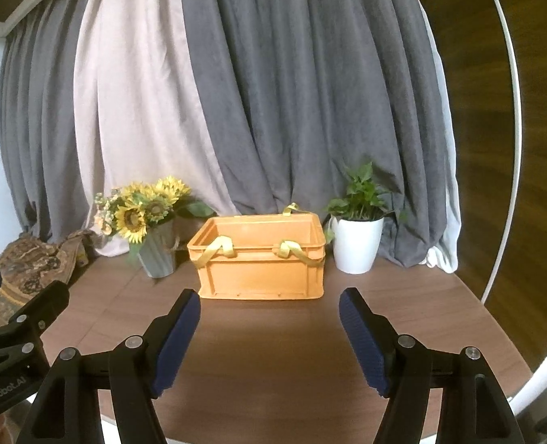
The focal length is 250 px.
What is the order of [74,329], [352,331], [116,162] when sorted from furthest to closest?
[116,162], [74,329], [352,331]

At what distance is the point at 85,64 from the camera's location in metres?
0.529

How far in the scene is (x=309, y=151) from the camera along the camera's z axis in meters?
0.625

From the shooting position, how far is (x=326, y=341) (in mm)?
421

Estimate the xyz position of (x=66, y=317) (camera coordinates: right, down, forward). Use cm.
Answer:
(-55.4, 25.4, 45.5)

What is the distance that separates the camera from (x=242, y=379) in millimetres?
349

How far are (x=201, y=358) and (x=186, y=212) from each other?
449 mm

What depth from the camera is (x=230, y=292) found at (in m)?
0.555

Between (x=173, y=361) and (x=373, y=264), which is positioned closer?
(x=173, y=361)

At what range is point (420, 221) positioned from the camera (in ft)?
1.833

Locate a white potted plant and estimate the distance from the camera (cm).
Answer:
[358,238], 57.2 cm

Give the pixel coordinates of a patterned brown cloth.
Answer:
(23, 266)

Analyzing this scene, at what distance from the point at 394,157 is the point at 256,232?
41.9cm

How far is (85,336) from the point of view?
0.407 m

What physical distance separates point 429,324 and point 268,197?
1.796 feet

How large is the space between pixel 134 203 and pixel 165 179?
0.531 feet

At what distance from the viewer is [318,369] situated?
36.1 cm

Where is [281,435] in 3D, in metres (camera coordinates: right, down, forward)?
(0.012, 0.294, 0.248)

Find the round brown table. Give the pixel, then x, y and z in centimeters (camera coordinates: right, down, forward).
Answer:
(274,359), at (0.2, 24.0, 38.9)

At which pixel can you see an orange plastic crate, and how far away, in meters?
(261,262), 0.513 meters

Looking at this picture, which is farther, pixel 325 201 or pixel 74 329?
pixel 325 201
